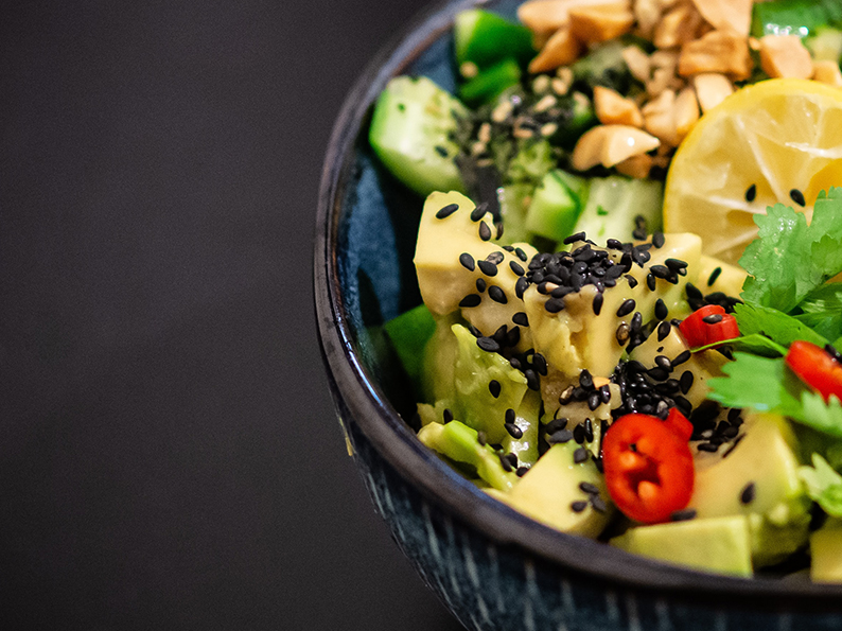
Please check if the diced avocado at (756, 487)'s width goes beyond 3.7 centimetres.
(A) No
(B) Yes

(A)

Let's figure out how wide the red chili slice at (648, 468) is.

1.7 centimetres

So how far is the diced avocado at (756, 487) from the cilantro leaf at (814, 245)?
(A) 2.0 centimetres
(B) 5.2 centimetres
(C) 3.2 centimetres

(B)

